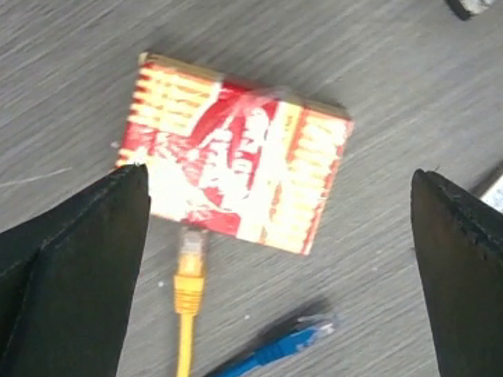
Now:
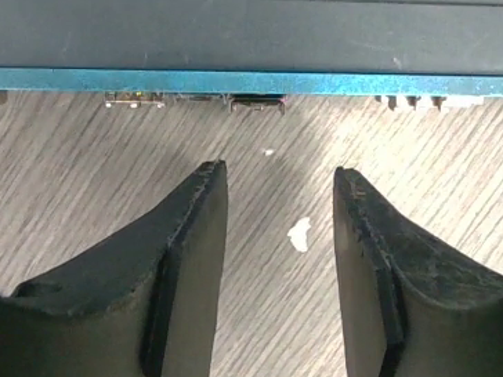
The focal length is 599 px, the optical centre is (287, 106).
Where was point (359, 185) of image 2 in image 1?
on the gripper
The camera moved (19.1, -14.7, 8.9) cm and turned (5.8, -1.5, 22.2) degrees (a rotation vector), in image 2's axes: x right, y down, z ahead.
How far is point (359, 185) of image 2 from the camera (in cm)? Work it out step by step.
Match in image 1: it moves with the camera, so can't triangulate
Depth ≈ 12.4 cm
